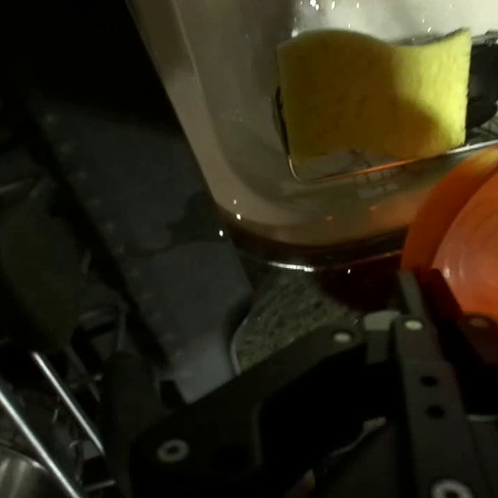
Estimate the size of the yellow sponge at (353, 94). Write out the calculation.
Real size ≈ 11.5 cm
Edge pixels: (281, 94), (466, 94)
Apparent size = 466 − 281 = 185 px
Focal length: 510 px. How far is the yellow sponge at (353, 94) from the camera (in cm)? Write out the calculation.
Distance = focal length × real size / apparent size = 510 × 11.5 / 185 = 31.7 cm
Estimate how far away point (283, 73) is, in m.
0.292
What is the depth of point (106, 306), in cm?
24.5
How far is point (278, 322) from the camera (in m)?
0.297
